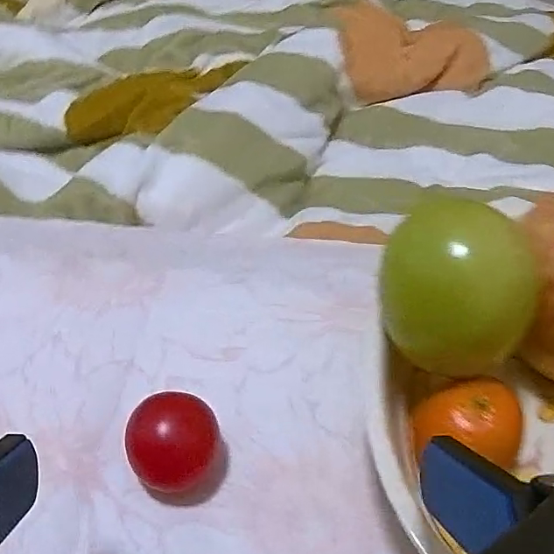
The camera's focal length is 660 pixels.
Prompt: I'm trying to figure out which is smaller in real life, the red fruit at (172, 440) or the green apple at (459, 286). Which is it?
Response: the red fruit

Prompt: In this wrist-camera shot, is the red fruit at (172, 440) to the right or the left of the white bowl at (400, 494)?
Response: left

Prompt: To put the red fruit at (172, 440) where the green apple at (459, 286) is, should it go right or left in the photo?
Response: right

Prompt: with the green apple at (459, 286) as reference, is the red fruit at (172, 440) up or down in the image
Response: down

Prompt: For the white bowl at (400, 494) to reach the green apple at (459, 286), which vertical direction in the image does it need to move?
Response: up

